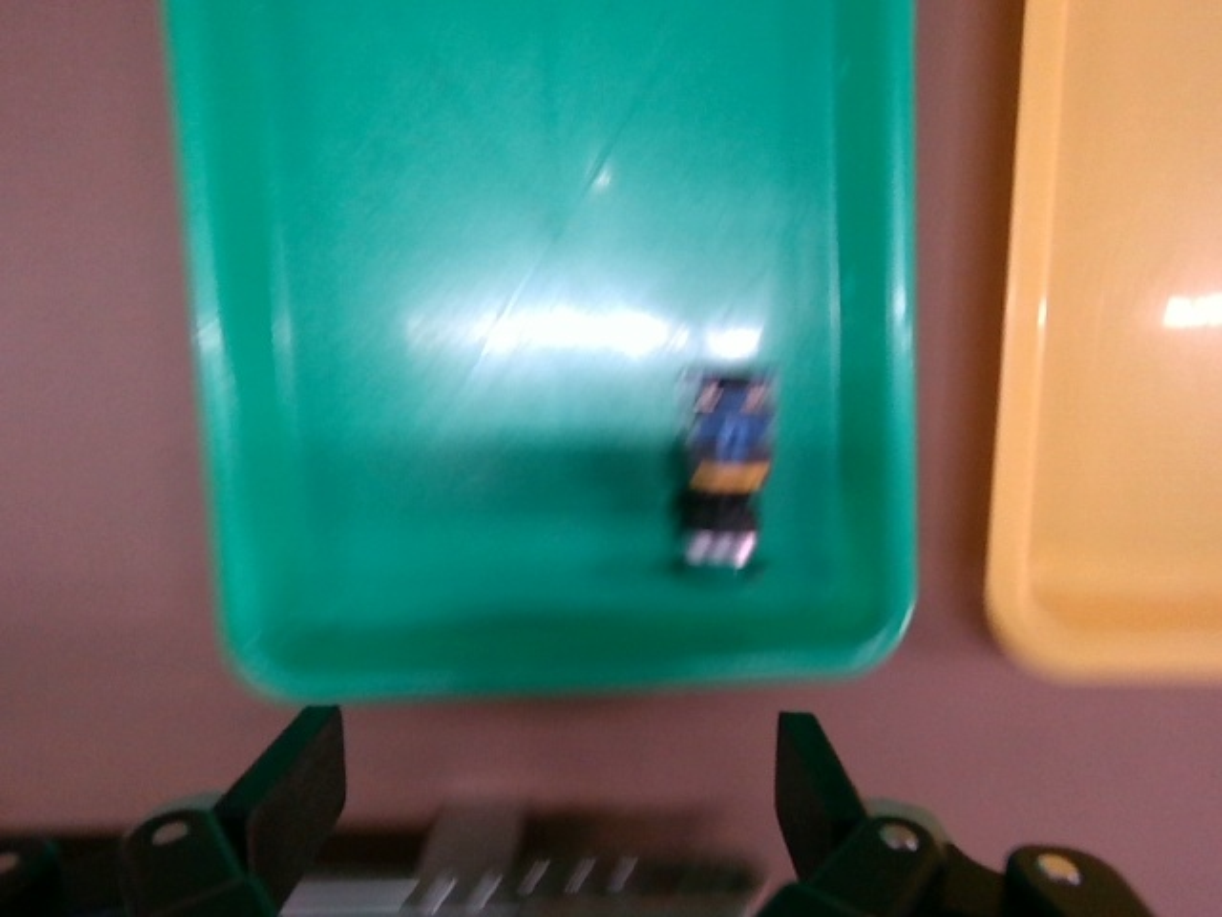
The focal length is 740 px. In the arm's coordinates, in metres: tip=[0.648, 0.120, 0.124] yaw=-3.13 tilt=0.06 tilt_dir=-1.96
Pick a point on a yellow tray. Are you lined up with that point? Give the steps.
Yellow tray: pixel (1127, 480)
Going straight down, the gripper lands at: (577, 596)
Offset right in the image ~ 0.220 m
Offset up in the image ~ 0.041 m
Image right, in the arm's axes = (cos(yaw), sin(yaw)) = (cos(-3.13), sin(-3.13)) = (-1.000, -0.012)
Image up, in the arm's axes = (-sin(yaw), cos(yaw)) = (0.012, -1.000)
Move = offset right * image right + offset up * image up = 0.220 * (-1.000, -0.012) + 0.041 * (0.012, -1.000) = (-0.220, -0.044) m
Target = tip + move = (0.648, 0.120) + (-0.220, -0.044) = (0.428, 0.076) m
Length of the move = sqrt((-0.220)**2 + (-0.044)**2) = 0.224 m
Lined up (within 0.02 m)? 0.224 >= 0.02, so no
